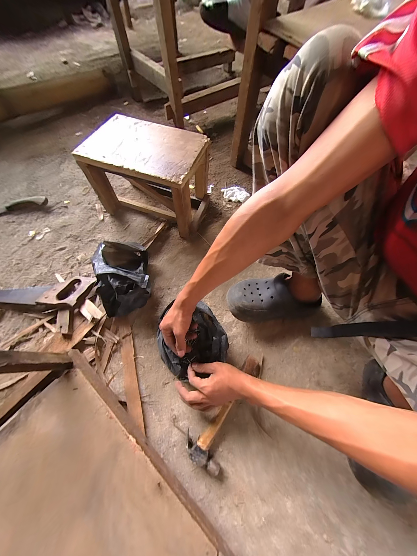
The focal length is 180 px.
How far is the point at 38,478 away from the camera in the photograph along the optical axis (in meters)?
0.322

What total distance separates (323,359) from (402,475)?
309mm

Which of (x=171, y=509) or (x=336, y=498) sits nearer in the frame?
(x=171, y=509)

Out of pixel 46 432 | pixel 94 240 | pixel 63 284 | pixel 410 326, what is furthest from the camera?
pixel 94 240

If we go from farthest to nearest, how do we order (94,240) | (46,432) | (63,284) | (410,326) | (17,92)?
(17,92), (94,240), (63,284), (46,432), (410,326)

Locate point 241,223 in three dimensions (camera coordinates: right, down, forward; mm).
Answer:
(49, -79, 266)

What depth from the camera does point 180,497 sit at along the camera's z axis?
1.070 ft

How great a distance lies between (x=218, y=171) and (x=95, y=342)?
780 mm

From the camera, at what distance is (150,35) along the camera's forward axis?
131.3 centimetres

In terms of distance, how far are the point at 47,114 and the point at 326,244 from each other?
129.0 cm

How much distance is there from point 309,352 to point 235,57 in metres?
1.794

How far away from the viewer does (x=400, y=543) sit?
35.5cm

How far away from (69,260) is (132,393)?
0.467 metres

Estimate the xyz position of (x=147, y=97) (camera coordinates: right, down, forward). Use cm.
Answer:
(-33.1, -97.5, 98.4)

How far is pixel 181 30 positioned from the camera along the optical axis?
4.782ft

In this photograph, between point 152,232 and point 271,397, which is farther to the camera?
point 152,232

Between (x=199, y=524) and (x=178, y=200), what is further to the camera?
(x=178, y=200)

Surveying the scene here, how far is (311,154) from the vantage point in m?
0.208

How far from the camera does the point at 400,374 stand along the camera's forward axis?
27.7cm

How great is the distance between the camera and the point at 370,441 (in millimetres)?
220

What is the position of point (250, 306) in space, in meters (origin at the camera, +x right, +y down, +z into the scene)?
(0.106, 0.071, 0.456)

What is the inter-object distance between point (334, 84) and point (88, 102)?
126.0 centimetres

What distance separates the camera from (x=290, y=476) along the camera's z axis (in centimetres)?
38.6
